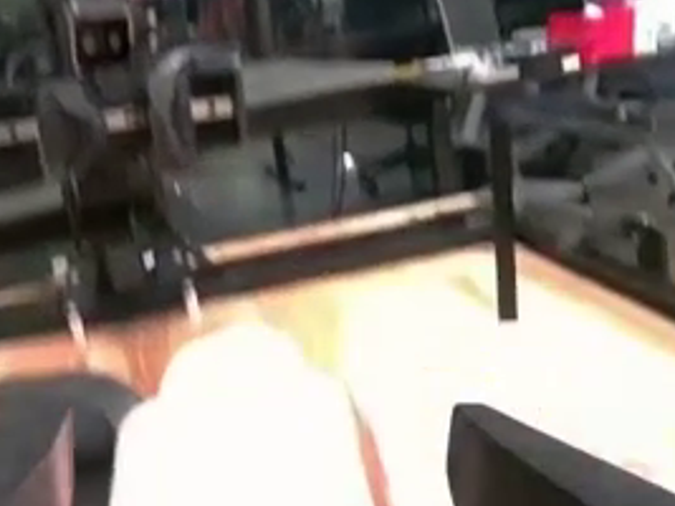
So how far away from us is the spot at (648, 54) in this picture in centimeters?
about 270.1 cm
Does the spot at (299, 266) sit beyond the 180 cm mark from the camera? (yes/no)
no
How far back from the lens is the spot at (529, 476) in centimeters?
about 8.9 cm
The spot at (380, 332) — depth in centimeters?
about 65.1 cm
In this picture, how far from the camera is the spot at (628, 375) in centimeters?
about 54.3 cm
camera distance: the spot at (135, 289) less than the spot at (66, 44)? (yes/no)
no
